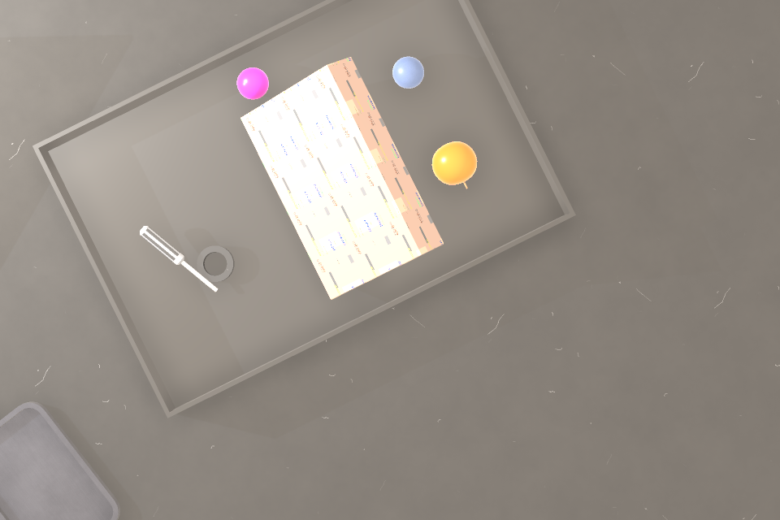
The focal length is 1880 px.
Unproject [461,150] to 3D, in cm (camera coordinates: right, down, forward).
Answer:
(9.4, -14.5, 248.6)

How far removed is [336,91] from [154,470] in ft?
1.90

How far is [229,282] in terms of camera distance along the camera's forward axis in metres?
2.54

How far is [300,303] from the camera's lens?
254.0 centimetres

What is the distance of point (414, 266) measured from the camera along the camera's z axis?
2.54 m

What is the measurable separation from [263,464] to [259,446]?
0.98 inches

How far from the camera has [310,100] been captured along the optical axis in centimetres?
242.2

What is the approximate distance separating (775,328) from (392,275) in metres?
0.53

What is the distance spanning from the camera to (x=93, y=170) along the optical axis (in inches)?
99.98

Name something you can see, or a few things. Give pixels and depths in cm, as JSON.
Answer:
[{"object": "box", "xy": [341, 178], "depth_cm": 243.0}, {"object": "screwdriver", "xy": [170, 252], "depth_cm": 250.0}]

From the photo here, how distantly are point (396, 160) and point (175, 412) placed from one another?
0.44 metres

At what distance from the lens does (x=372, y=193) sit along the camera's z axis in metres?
2.41

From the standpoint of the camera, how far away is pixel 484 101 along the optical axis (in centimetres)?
254.1

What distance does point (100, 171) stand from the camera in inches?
99.98

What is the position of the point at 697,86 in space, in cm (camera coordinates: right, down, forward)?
(41.7, -23.5, 254.5)
